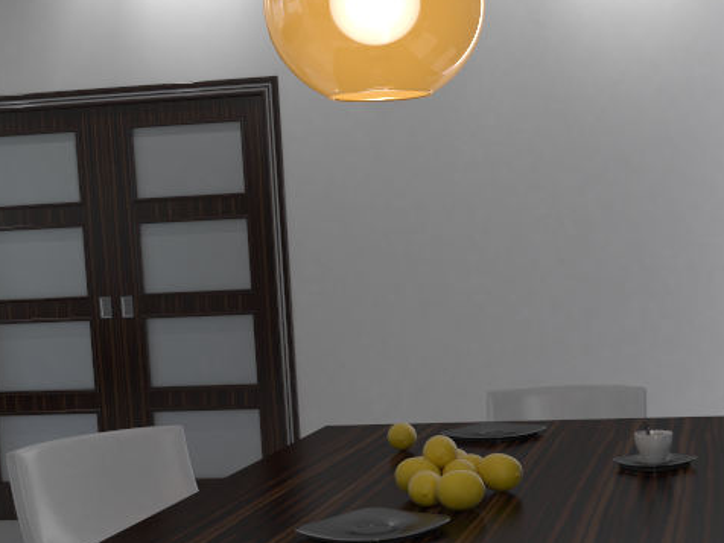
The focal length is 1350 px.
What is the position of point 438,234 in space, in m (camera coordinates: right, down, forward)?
(0.35, -0.17, 6.16)

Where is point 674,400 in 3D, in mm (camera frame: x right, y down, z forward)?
(1393, 574, 5905)

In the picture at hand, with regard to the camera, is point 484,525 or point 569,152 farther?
point 569,152

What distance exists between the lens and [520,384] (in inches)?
240

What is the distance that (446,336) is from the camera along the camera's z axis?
6169mm

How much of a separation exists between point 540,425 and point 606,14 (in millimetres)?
2999

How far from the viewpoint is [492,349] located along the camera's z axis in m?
6.11

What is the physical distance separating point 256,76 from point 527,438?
343cm

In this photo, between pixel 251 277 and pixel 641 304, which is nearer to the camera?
pixel 641 304

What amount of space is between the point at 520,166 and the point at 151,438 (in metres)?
2.76

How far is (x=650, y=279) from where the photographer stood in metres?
5.91

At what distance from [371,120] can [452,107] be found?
378 millimetres

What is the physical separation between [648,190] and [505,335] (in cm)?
91

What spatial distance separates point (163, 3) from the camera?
21.2ft

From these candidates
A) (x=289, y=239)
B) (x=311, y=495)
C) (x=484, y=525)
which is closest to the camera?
(x=484, y=525)

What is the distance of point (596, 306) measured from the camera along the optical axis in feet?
19.6

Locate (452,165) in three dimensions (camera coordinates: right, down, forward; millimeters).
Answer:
(411, -480, 6132)

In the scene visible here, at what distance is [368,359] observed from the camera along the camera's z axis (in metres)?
6.27

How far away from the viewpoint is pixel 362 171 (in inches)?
246

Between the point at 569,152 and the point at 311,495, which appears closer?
the point at 311,495

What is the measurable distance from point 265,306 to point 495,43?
1.61 meters

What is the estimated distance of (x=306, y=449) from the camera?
3364mm

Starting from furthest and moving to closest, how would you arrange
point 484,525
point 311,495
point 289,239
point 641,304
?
point 289,239 > point 641,304 > point 311,495 > point 484,525
